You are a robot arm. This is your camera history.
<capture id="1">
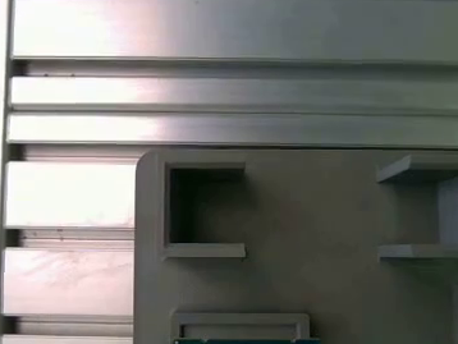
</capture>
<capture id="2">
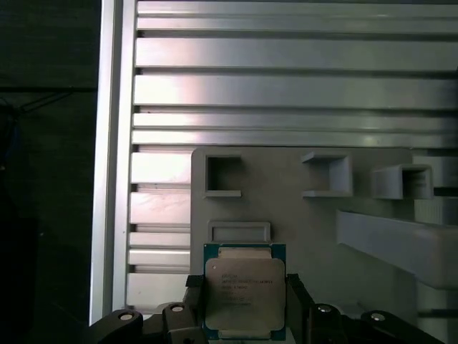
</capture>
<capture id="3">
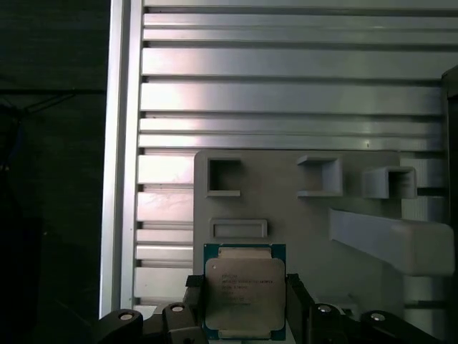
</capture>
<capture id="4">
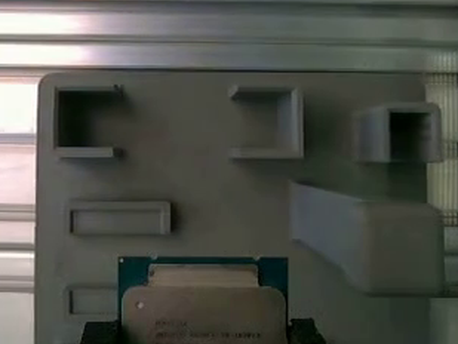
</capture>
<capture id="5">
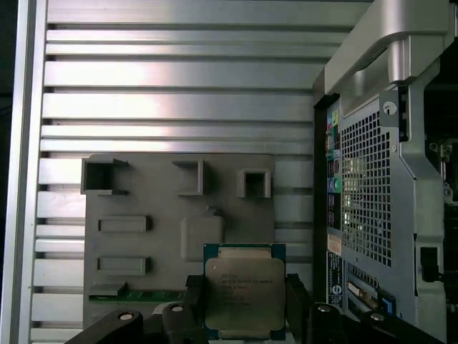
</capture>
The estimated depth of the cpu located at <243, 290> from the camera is fifteen centimetres.
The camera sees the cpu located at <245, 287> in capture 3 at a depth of fifteen centimetres.
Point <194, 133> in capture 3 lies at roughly thirty-one centimetres from the camera.
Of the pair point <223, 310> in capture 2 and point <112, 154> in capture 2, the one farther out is point <112, 154> in capture 2.
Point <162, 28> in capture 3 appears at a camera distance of thirty-two centimetres.
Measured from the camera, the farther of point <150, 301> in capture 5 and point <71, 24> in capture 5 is point <71, 24> in capture 5.
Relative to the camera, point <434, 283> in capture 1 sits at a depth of twenty-two centimetres.
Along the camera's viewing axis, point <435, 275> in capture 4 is twenty centimetres out.
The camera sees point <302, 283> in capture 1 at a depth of twenty-two centimetres.
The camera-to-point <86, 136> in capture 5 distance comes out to thirty-four centimetres.
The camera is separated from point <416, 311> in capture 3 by thirty centimetres.
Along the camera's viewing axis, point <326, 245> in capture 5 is thirty-one centimetres out.
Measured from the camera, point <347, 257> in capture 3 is twenty-nine centimetres away.
